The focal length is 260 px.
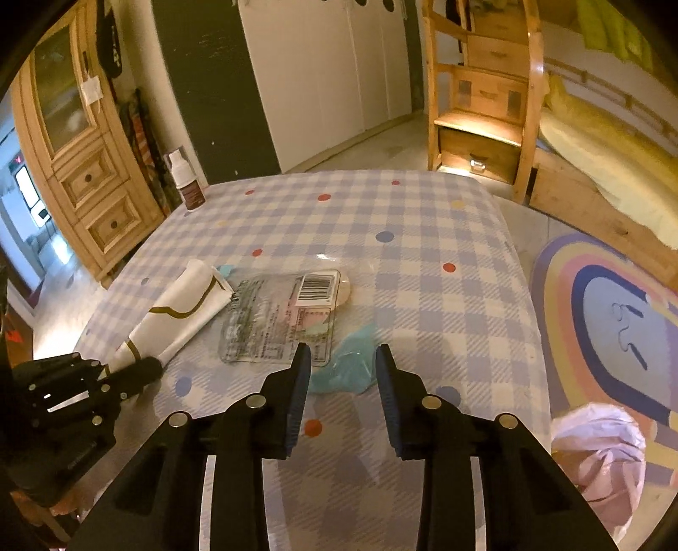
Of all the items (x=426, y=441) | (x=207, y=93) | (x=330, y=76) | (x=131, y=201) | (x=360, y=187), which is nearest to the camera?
(x=426, y=441)

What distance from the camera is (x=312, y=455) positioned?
4.33 inches

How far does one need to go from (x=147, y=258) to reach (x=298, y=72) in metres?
1.232

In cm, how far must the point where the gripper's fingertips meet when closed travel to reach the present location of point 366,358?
1.7

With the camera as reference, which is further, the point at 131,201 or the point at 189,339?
the point at 131,201

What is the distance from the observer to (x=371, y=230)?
0.217 meters

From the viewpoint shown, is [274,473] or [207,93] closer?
[274,473]

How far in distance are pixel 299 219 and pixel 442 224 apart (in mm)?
133

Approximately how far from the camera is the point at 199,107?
2.322ft

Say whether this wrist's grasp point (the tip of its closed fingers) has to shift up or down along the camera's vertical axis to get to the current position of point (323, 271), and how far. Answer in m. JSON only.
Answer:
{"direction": "up", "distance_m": 0.049}

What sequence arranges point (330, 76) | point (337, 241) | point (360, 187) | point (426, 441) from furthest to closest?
point (330, 76) > point (360, 187) > point (337, 241) > point (426, 441)

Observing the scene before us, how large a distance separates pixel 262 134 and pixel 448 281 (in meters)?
1.168

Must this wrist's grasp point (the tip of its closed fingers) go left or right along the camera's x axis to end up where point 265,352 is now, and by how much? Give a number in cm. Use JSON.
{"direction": "left", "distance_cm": 4.8}

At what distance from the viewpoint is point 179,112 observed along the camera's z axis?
0.667 meters

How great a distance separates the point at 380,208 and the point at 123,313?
28.4 centimetres

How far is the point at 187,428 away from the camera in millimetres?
58

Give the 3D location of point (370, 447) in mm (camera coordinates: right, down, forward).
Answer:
(14, 77, 109)

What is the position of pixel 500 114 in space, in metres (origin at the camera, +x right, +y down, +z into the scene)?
(0.808, -0.887, 0.925)

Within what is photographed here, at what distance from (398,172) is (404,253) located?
149 mm

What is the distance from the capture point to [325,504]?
9.2cm

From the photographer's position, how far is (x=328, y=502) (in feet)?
0.303

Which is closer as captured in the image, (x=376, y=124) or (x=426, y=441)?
(x=426, y=441)

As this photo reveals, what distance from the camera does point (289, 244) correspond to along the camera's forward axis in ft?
0.725

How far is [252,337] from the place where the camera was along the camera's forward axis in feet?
0.531

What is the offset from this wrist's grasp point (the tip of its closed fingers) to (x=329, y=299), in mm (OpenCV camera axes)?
(-9, -29, 44)

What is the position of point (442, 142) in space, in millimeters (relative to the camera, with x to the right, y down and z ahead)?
(499, -723, 1084)

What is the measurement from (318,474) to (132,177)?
1197 millimetres
